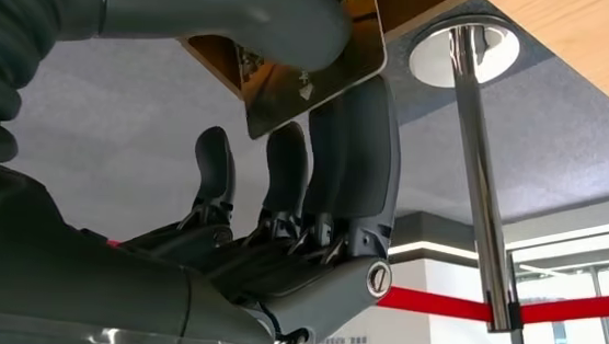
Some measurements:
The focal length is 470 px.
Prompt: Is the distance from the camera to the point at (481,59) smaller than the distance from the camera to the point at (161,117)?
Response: yes

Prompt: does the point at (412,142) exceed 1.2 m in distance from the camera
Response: yes

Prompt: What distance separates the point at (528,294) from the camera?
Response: roughly 2.94 m

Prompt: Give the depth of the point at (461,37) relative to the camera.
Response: roughly 1.20 m

